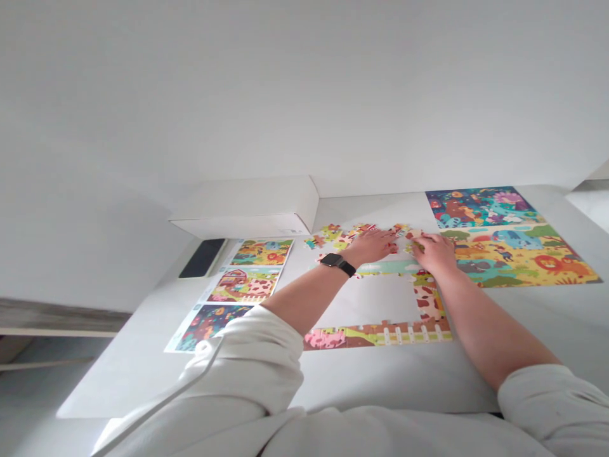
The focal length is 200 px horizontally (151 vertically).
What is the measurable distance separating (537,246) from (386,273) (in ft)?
1.388

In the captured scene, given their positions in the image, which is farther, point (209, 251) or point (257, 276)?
point (209, 251)

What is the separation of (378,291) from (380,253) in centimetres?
11.8

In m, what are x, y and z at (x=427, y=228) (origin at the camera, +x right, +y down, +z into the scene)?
(0.359, -0.004, 0.523)

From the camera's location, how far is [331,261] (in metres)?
0.398

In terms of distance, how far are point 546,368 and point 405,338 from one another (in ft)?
0.712

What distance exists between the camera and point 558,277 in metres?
0.303

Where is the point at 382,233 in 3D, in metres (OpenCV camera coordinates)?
(0.203, 0.018, 0.500)

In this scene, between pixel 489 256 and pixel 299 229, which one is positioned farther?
pixel 299 229

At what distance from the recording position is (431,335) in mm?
332

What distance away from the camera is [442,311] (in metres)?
0.351

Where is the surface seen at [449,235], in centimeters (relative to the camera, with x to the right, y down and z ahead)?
(40.8, 2.5, 48.0)

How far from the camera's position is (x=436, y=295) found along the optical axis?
14.88 inches

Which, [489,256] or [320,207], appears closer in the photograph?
[489,256]

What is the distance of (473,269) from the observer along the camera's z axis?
387 millimetres

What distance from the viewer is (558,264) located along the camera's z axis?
32.0 centimetres

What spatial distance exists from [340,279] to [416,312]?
195 mm

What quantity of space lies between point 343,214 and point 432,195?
0.333m

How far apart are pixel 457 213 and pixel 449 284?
0.340 m

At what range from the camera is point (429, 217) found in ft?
1.800

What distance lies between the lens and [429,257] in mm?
397
